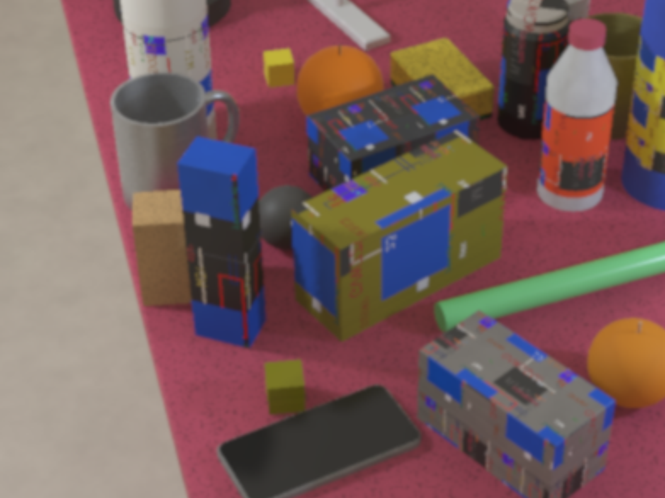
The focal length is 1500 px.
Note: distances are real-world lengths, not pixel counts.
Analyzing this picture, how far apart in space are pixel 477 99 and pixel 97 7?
0.457 meters

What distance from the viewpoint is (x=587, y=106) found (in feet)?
4.190

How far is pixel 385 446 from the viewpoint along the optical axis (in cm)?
112.9

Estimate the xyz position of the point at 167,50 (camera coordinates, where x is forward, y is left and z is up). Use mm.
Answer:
(1334, 147, 178)

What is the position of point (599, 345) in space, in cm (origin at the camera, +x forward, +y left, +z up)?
(114.4, -20.3, -7.4)

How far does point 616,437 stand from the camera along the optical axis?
3.750ft

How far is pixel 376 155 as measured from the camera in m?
1.313

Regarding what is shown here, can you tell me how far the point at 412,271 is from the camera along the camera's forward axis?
1.234 meters

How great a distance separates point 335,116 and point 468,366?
0.340 m

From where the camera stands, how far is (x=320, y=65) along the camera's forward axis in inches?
55.43

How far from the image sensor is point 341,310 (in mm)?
1203

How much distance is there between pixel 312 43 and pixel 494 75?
197 mm

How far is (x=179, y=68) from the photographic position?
4.426ft

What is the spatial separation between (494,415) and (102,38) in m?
0.712
